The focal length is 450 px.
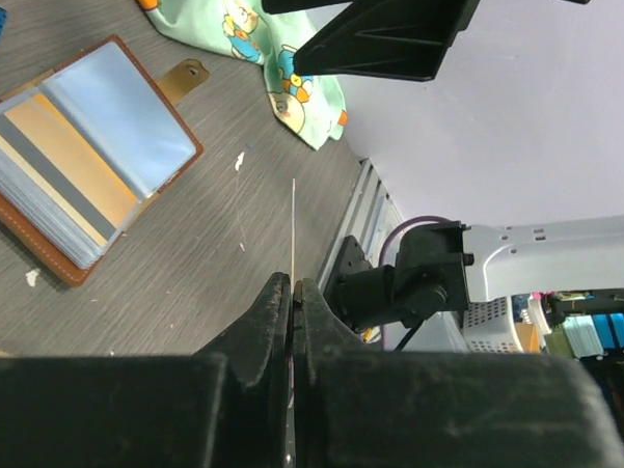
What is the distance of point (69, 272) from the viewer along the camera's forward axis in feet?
0.795

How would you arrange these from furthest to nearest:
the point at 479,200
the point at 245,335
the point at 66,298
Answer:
1. the point at 479,200
2. the point at 66,298
3. the point at 245,335

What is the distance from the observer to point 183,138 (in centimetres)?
33.0

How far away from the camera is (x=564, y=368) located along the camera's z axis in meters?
0.035

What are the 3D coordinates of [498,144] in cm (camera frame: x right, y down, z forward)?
(28.0, -13.4, 68.0)

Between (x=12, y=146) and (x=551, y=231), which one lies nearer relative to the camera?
(x=12, y=146)

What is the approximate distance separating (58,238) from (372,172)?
1.860 ft

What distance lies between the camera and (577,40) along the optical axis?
0.576 m

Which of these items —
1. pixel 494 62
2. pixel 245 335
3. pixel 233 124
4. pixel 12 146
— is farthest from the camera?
pixel 494 62

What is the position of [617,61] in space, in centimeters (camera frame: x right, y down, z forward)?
(38.9, -22.0, 57.9)

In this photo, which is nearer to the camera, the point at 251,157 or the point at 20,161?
the point at 20,161

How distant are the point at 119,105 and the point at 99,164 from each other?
1.90 inches

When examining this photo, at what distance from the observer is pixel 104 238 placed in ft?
0.838

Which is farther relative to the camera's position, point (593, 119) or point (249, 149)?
point (593, 119)

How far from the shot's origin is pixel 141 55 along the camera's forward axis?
1.180ft

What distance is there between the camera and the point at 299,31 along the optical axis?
1.709ft

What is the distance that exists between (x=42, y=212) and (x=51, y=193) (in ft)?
0.038

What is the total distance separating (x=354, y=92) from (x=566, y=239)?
40.2 cm

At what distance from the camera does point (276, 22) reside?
51.3 centimetres

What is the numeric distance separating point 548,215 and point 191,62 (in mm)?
620

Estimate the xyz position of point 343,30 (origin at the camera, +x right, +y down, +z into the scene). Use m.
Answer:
(0.016, -0.104, 0.228)

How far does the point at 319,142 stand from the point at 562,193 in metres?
0.395

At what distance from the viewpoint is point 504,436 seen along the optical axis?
0.032 metres
